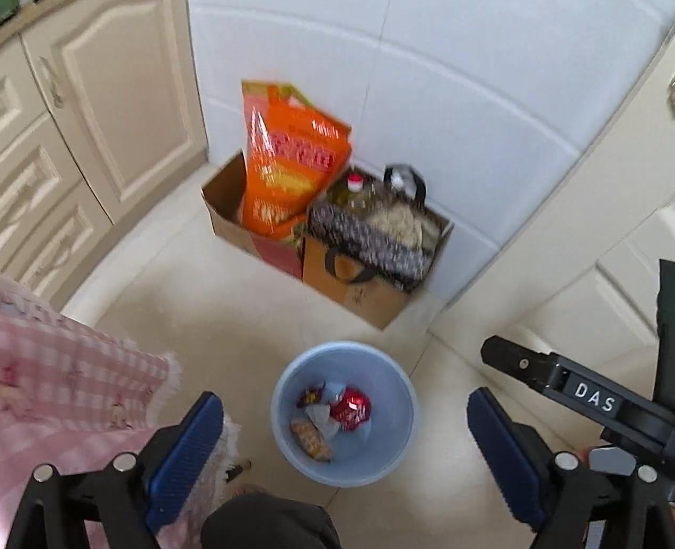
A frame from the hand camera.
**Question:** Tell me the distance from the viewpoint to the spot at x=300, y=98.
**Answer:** It's 653 mm away.

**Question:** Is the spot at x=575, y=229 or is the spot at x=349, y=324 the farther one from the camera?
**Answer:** The farther one is the spot at x=349, y=324.

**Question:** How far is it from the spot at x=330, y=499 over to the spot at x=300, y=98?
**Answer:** Straight line: 924 mm.

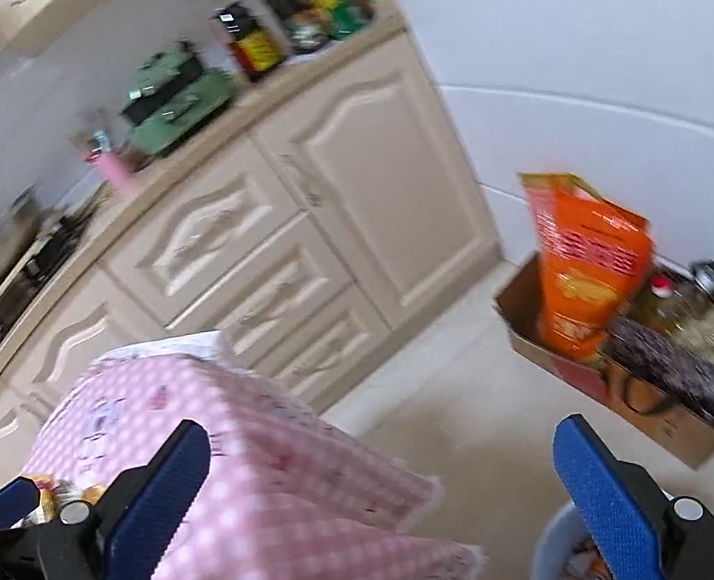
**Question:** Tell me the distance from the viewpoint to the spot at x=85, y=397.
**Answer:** It's 474 mm away.

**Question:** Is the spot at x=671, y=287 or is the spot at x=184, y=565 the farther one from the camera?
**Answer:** The farther one is the spot at x=671, y=287.

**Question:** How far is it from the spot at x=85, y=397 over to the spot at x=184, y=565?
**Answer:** Straight line: 351 mm.

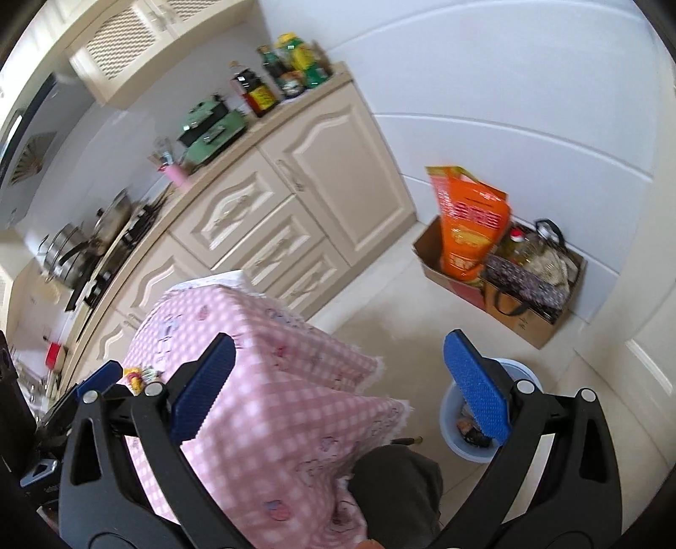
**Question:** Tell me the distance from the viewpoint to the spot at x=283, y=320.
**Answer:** It's 432 mm away.

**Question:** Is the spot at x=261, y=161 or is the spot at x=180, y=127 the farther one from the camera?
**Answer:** The farther one is the spot at x=180, y=127.

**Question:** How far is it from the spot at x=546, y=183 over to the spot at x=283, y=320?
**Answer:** Straight line: 654 mm.

